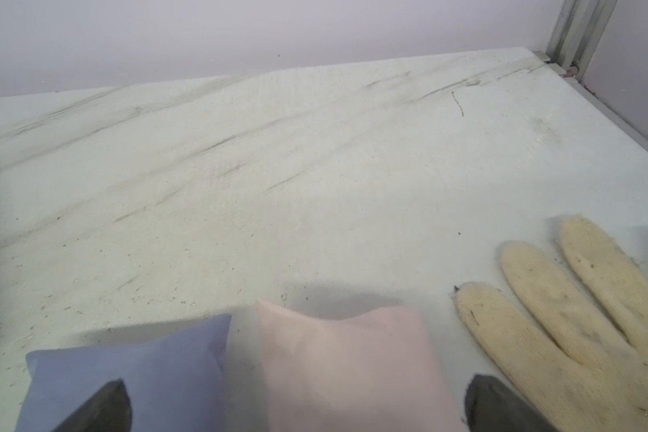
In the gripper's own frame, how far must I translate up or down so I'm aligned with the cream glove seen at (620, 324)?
You'd move 1.3 in down.

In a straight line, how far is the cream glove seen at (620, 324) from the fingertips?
Something like 6.4 in.

